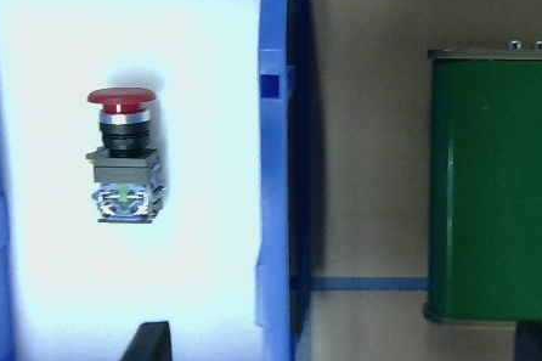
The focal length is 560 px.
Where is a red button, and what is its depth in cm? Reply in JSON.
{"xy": [124, 99], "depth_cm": 31.8}
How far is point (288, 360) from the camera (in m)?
0.259
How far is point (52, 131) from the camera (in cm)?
35.6
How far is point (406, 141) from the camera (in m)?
0.383
